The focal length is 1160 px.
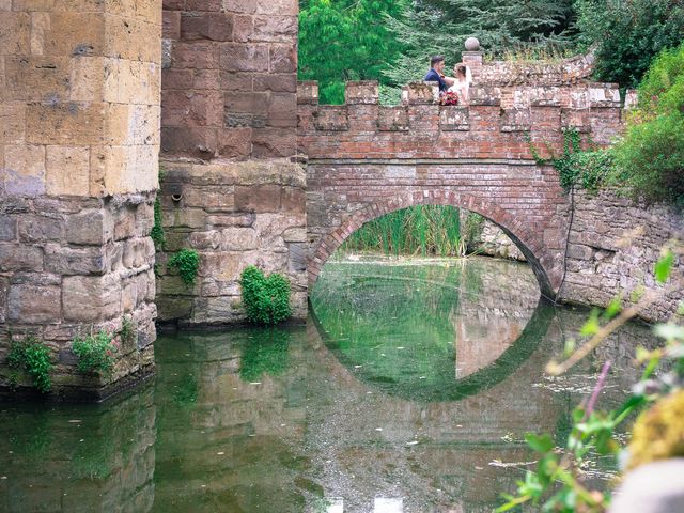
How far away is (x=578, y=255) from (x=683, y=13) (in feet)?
15.3

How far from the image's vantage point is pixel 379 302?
15477 mm

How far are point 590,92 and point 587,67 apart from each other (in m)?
5.03

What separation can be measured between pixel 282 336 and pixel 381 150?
3436 millimetres

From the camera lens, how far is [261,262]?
12742 mm

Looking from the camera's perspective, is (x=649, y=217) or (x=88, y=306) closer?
(x=88, y=306)

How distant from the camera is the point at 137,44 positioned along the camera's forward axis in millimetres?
9055

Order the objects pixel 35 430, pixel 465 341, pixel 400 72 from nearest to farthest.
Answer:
pixel 35 430 → pixel 465 341 → pixel 400 72

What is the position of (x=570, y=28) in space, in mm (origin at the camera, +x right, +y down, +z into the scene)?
(4943, -4943, 25109)

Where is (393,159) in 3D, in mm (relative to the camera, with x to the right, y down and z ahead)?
(660, -1232, 14766)

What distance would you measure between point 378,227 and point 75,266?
12.1 meters

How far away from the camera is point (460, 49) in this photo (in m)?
25.6

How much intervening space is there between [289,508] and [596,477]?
1905 millimetres

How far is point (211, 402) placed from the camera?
30.1 feet

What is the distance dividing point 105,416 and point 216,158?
467cm

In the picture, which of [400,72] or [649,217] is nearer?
[649,217]

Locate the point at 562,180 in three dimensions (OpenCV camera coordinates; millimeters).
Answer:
(2863, -991, 15039)

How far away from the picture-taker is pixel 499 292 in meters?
16.5

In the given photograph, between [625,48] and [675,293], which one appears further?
[625,48]

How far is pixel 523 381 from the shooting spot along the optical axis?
33.6 ft

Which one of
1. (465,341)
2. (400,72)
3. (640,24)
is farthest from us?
(400,72)

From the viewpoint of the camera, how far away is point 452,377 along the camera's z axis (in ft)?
34.7

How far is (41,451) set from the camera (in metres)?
7.54
